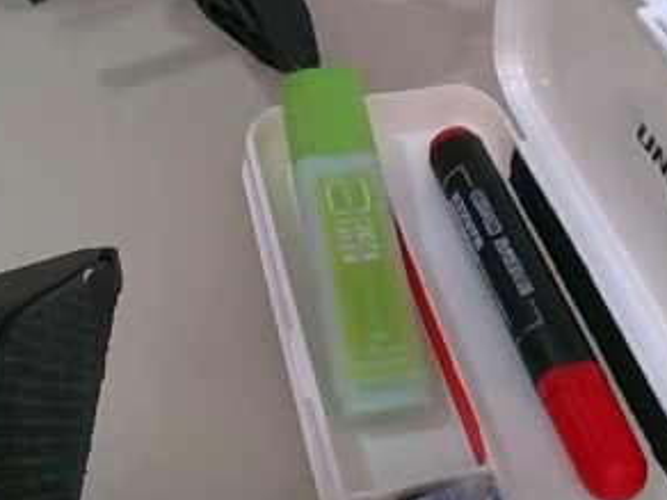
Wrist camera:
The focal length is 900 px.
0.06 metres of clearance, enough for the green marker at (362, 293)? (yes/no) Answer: yes
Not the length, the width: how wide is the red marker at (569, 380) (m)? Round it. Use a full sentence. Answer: The width across the red marker at (569, 380) works out to 0.02 metres.
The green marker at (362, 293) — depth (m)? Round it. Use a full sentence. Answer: From where the picture was taken, the green marker at (362, 293) is about 0.25 metres away.
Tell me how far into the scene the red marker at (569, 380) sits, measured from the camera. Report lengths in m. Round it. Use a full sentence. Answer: The camera is separated from the red marker at (569, 380) by 0.23 metres.
